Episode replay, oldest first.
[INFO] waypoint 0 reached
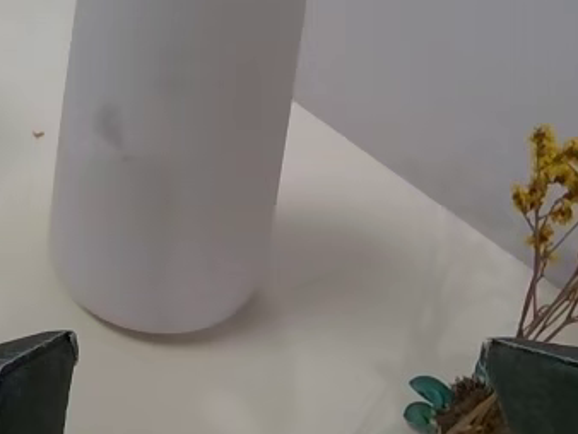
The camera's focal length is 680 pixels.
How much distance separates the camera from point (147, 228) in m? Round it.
0.20
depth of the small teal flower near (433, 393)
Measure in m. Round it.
0.26
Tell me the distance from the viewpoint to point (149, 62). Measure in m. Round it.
0.17
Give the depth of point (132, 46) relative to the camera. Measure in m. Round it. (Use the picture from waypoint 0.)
0.17
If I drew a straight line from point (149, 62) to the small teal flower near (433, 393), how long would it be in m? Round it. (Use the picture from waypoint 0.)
0.16
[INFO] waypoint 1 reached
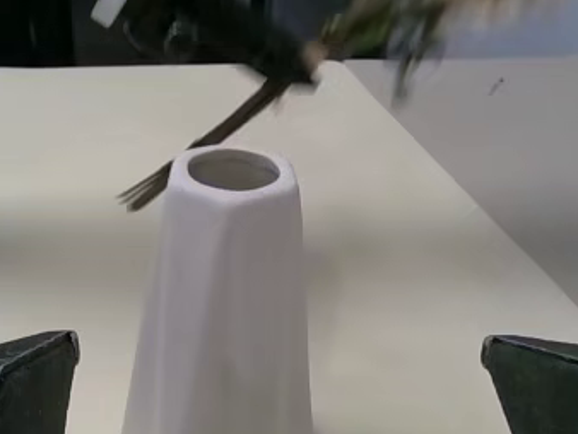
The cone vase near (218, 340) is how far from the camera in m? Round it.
0.21
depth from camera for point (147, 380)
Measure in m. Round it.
0.24
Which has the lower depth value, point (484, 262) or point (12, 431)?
point (12, 431)
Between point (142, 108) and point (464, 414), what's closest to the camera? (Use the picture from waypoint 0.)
point (142, 108)
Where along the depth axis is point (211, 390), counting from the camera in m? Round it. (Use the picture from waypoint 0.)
0.23
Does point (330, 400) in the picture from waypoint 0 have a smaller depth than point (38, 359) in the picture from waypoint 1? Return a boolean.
false
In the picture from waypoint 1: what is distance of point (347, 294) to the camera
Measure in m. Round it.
0.40
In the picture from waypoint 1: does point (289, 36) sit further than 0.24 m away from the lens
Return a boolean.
true
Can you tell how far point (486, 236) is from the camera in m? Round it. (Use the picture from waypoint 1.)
0.48
